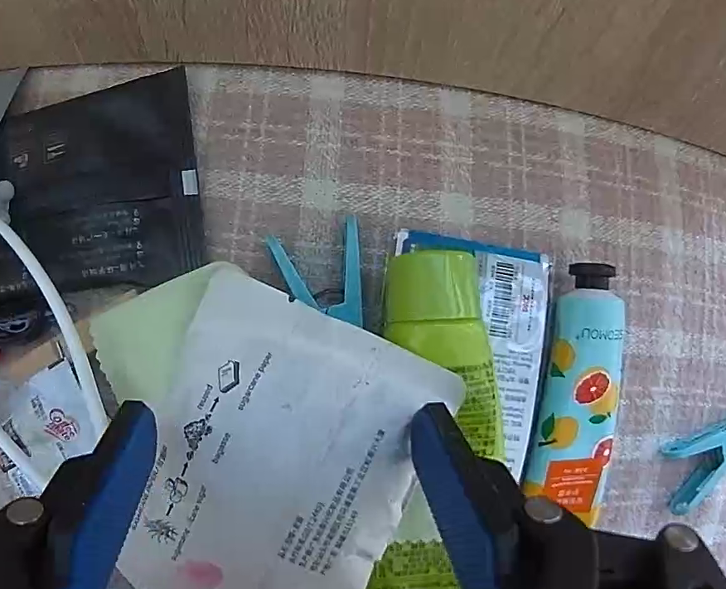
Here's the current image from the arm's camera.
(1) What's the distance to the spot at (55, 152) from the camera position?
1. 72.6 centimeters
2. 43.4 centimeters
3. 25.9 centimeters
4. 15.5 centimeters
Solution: 4.
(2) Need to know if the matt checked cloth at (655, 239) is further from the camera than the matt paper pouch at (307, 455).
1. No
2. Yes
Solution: 2.
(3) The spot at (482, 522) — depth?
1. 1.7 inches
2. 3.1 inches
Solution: 2.
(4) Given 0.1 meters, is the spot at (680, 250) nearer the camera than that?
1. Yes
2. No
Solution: 2.
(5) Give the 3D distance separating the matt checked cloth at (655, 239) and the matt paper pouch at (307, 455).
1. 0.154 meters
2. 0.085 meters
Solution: 1.
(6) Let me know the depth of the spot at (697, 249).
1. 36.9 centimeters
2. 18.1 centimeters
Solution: 2.
